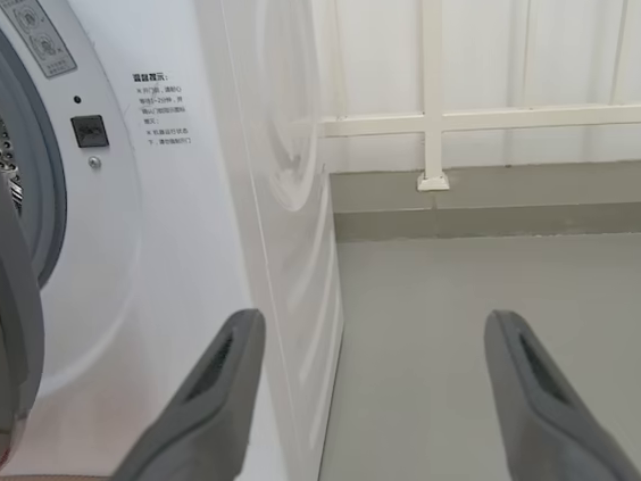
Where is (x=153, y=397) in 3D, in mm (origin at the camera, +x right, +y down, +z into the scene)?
(-145, 135, 483)

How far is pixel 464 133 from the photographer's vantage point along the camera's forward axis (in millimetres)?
1426

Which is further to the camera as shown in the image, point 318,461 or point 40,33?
point 318,461

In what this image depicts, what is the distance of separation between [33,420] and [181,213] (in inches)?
10.52

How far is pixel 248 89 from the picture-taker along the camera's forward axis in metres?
0.446

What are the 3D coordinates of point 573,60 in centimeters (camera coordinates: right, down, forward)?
(58.0, -41.7, 128.7)

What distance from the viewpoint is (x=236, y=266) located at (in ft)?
1.371

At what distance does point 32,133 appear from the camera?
0.411 metres

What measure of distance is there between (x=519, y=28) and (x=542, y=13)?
0.227 ft

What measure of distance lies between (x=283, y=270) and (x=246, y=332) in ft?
1.430

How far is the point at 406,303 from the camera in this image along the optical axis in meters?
1.029

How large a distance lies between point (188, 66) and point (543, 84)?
1163mm

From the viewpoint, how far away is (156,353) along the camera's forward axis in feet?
1.518

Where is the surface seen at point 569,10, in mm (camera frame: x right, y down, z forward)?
(552, -513, 1245)

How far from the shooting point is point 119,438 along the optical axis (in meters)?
0.512

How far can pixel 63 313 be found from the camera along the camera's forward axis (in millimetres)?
480

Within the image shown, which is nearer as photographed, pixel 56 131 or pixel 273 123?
pixel 56 131

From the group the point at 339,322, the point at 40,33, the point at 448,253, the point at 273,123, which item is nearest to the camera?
the point at 40,33

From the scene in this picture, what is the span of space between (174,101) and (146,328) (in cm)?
18.4

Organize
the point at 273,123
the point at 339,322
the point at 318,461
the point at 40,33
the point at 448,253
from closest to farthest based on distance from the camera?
the point at 40,33
the point at 273,123
the point at 318,461
the point at 339,322
the point at 448,253

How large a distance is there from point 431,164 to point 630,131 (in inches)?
20.21

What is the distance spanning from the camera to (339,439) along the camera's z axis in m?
0.734

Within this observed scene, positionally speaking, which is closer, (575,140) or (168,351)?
(168,351)
